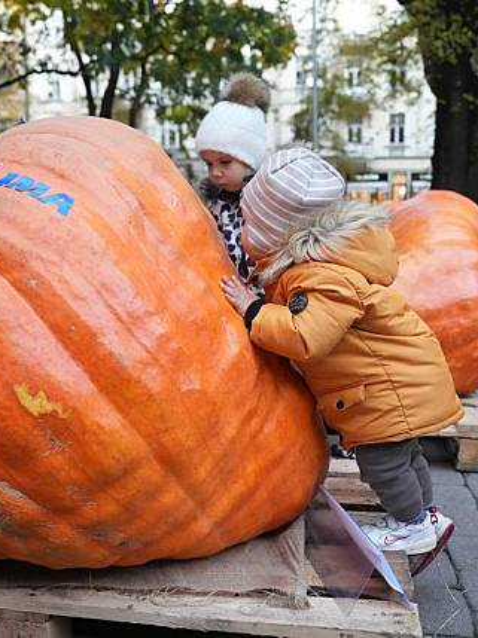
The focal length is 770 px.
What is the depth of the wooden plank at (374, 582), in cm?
210.0
